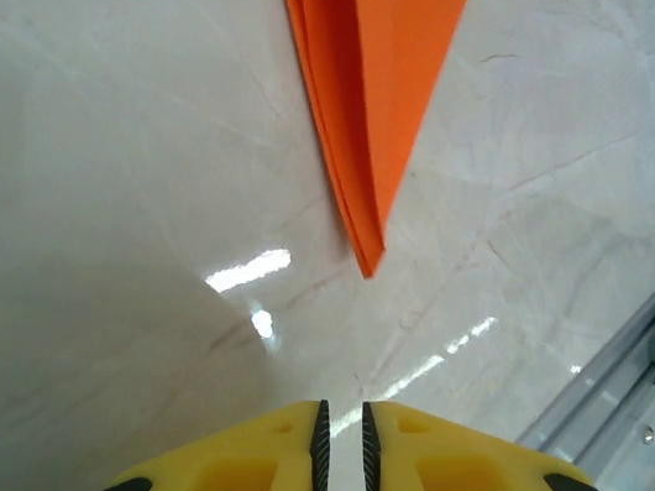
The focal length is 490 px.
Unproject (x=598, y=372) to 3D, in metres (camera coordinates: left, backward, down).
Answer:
(-0.125, -0.219, 0.059)

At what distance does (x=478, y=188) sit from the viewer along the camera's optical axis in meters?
0.13

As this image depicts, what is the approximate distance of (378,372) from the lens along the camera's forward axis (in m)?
0.12

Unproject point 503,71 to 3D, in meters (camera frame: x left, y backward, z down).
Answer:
(-0.049, -0.132, -0.048)

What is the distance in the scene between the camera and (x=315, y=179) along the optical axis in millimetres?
97

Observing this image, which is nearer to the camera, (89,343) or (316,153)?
(89,343)

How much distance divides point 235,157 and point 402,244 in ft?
0.16

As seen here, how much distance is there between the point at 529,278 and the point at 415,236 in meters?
0.06

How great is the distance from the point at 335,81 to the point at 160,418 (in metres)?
0.07

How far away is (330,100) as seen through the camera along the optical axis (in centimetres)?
9.4

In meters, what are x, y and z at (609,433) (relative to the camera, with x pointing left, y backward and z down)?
(-0.145, -0.244, 0.097)

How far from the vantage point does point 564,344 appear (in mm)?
189

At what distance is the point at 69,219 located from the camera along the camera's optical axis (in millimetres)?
70

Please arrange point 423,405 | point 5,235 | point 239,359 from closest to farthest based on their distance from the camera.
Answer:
point 5,235, point 239,359, point 423,405

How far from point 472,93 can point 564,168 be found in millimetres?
60

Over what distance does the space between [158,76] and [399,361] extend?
0.09 m

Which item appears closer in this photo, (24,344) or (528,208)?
(24,344)

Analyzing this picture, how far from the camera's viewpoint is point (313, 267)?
100 mm

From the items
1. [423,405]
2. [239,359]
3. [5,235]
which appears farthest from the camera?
[423,405]

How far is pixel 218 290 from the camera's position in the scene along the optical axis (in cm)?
8.7

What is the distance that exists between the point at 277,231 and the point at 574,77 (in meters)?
0.12

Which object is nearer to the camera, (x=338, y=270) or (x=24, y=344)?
(x=24, y=344)

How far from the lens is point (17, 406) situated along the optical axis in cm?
7.0
